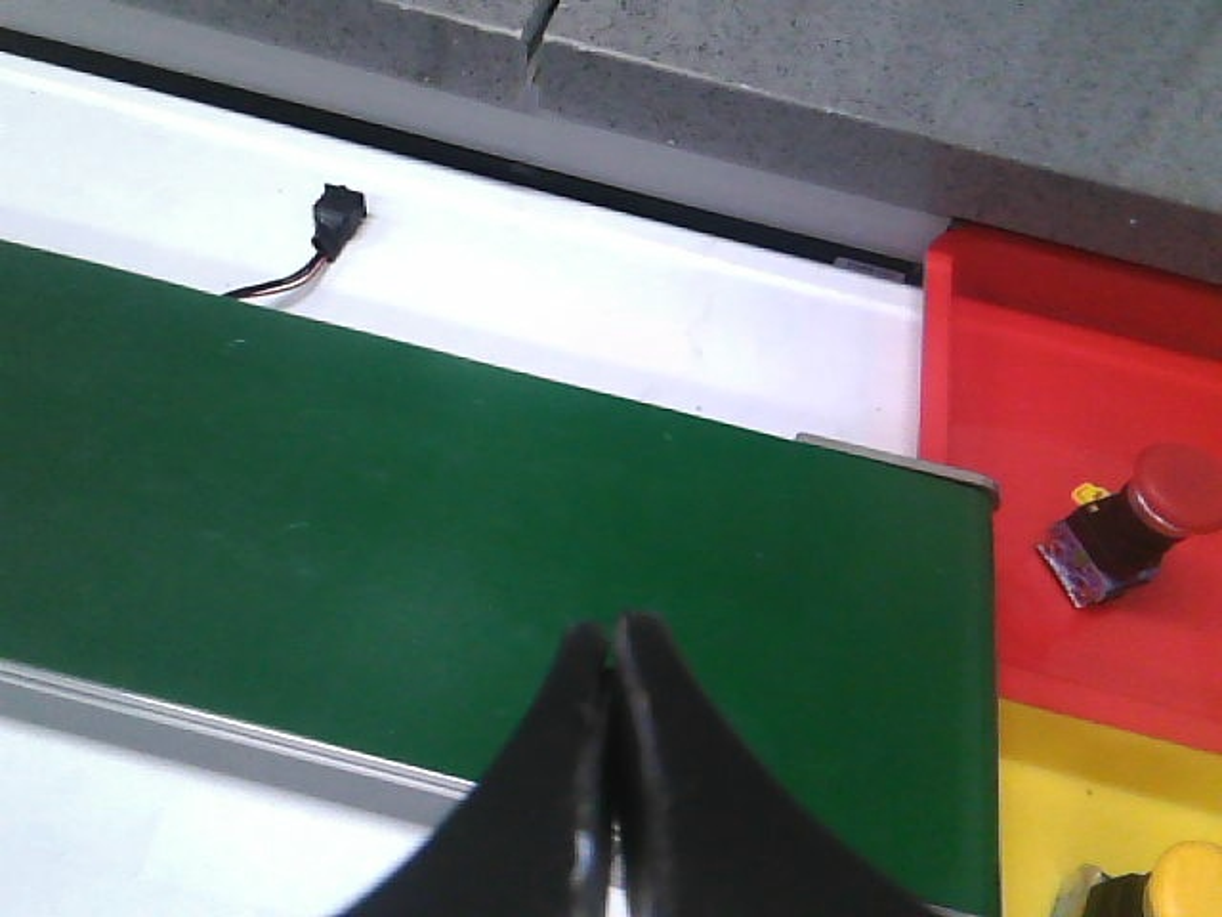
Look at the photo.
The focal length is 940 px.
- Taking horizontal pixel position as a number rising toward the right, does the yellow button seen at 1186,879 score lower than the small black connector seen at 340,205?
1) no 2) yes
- 1
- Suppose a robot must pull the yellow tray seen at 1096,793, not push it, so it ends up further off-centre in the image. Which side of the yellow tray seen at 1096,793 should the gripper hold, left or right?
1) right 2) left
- 1
